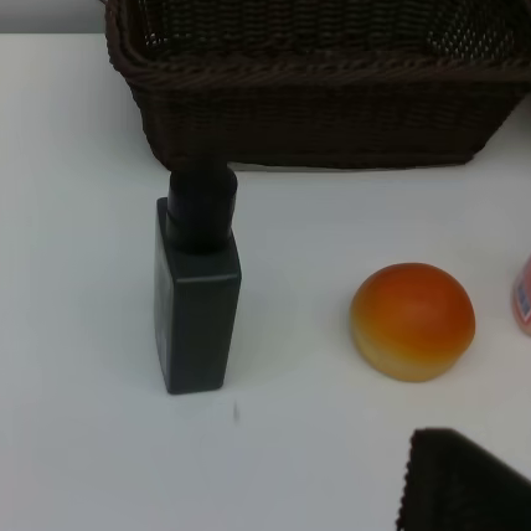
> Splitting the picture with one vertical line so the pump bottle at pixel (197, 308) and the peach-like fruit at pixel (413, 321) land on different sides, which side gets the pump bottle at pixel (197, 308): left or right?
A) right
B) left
B
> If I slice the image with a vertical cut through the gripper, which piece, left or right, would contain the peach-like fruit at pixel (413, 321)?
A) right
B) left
A
